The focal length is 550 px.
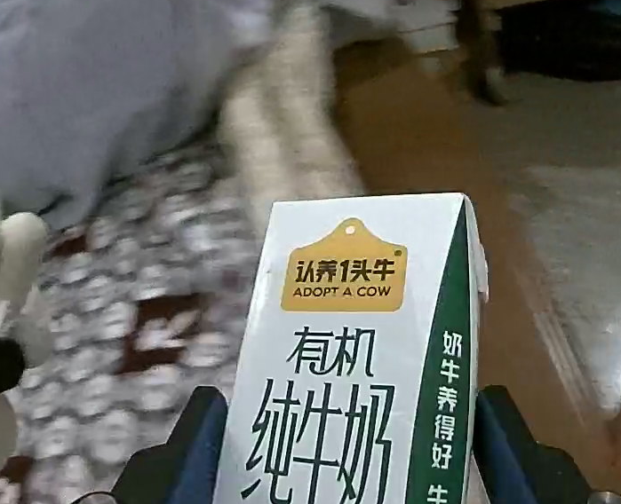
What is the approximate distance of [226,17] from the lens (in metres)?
0.31

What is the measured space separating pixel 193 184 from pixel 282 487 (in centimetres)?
30.1

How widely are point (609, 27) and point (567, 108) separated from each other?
7.38 inches

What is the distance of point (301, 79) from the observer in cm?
31.5

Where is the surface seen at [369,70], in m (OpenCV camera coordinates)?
(0.043, -0.135, 0.390)

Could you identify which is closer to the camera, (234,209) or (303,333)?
(303,333)

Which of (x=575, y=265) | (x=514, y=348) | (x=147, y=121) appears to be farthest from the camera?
(x=575, y=265)

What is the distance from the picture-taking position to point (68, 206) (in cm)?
41.4

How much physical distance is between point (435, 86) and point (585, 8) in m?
0.76

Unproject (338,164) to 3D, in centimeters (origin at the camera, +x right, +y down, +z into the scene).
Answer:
(1.4, -4.6, 28.4)

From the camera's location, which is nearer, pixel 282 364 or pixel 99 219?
pixel 282 364

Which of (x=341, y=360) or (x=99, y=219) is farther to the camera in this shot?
(x=99, y=219)

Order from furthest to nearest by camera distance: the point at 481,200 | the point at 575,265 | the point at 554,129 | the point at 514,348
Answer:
the point at 554,129
the point at 575,265
the point at 481,200
the point at 514,348

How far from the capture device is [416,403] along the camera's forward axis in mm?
95

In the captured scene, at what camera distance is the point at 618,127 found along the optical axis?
87.1 centimetres

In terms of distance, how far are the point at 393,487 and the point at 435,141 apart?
0.26m

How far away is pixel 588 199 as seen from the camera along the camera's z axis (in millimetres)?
794

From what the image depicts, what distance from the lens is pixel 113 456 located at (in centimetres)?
25.1

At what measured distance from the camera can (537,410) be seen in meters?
0.19

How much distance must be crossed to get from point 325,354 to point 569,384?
139mm

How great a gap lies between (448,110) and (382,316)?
0.26 meters

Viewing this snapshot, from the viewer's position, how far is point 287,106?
0.30 meters

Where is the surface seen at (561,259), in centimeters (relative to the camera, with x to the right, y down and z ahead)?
(36.6, 1.0, 74.4)
